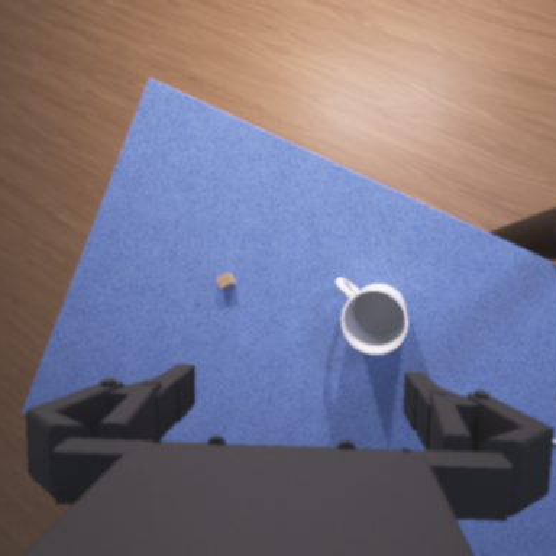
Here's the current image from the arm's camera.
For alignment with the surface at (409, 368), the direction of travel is right.
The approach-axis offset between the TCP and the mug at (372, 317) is 15.4 in.
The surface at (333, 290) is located 16.2 in from the end effector's fingertips.
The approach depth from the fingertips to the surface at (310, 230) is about 16.7 in.
